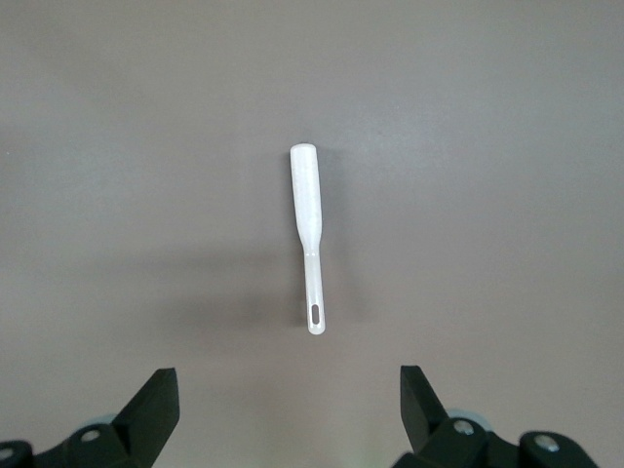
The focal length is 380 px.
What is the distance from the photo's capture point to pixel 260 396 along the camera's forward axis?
0.650 m

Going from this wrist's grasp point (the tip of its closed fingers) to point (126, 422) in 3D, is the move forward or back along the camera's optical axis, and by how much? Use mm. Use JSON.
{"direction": "back", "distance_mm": 49}

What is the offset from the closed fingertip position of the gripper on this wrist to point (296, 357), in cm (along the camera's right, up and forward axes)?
(-1.9, -14.7, 47.5)

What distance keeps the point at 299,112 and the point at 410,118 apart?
0.173 metres

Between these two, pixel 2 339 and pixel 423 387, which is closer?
pixel 423 387

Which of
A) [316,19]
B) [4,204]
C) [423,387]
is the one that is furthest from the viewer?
[4,204]

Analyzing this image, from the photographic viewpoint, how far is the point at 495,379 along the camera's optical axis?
2.079ft

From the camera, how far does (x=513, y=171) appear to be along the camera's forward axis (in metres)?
0.589

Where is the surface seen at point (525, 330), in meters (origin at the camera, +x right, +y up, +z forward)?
(0.350, -0.157, 0.622)

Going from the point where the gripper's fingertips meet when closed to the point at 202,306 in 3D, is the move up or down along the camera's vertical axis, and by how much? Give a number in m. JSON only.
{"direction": "down", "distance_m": 0.060}

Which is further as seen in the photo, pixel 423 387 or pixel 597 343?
pixel 597 343

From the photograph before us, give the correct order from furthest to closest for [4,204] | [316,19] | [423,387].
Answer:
[4,204]
[316,19]
[423,387]

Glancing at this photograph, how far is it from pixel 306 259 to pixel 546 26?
1.646 ft

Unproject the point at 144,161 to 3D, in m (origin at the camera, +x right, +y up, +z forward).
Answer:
(-0.273, 0.119, 0.604)

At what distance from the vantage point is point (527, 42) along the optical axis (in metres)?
0.564

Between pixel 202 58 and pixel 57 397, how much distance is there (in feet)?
2.074

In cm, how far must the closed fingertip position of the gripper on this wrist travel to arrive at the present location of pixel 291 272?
45.8

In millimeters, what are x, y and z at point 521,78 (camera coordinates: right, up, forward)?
(316, 240, 571)

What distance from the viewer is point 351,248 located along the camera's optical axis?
2.010ft

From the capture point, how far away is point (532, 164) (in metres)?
0.587

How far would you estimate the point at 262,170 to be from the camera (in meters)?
0.600

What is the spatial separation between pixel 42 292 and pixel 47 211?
142 millimetres

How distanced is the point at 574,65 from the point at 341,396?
0.642m

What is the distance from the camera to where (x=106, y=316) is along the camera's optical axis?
640mm

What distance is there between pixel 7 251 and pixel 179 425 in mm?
418

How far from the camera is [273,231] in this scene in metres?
0.613
